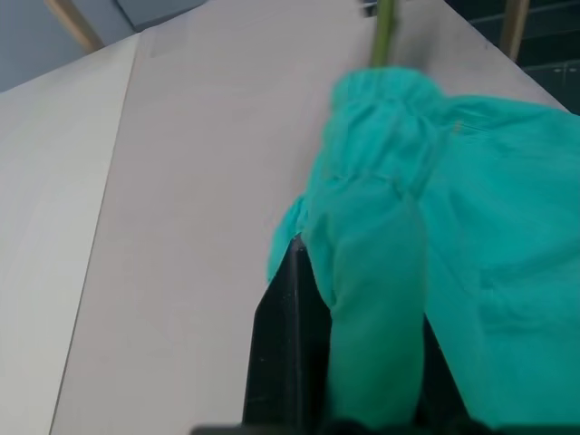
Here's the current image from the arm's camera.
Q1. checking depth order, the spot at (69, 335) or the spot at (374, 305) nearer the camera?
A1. That would be the spot at (374, 305).

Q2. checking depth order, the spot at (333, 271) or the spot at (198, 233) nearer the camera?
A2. That would be the spot at (333, 271).

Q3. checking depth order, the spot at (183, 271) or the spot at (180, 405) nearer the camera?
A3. That would be the spot at (180, 405).

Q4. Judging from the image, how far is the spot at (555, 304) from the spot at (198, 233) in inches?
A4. ~8.8 in

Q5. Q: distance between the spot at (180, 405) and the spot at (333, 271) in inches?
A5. ~7.2 in

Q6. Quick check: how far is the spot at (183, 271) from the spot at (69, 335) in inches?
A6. Just about 3.9 in.

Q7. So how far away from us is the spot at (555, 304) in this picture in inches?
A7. Close to 5.9 in.

